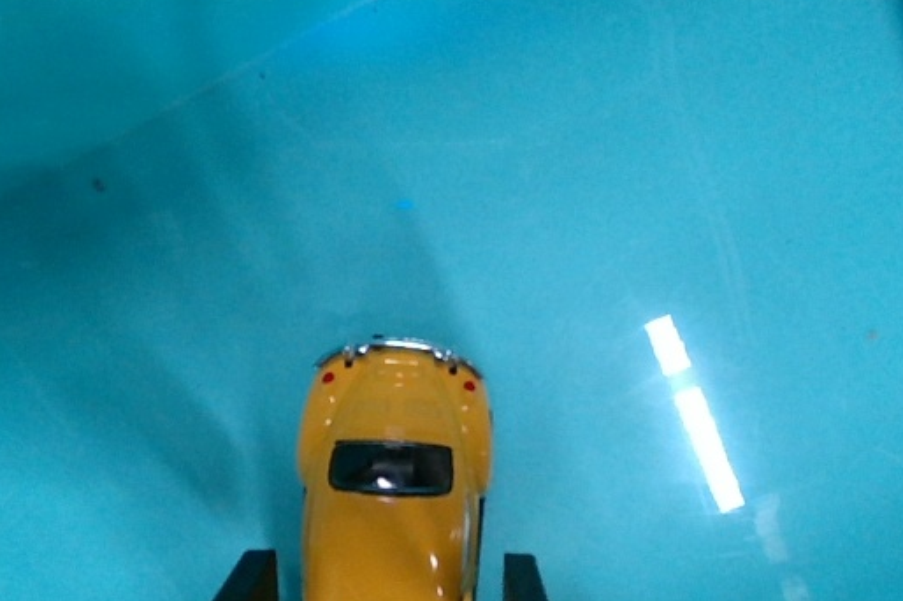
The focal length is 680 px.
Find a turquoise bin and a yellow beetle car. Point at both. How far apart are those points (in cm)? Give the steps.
Turquoise bin: at (185, 155), depth ~ 15.9 cm
Yellow beetle car: at (396, 426), depth ~ 14.5 cm
Offset across the image ~ 8.0 cm
Depth offset = 15.9 - 14.5 = 1.4 cm
Total distance = sqrt(offset across the image**2 + depth offset**2) = sqrt(8.0**2 + 1.4**2) = 8.1 cm
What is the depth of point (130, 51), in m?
0.132
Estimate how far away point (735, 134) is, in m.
0.161
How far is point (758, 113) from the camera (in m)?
0.160
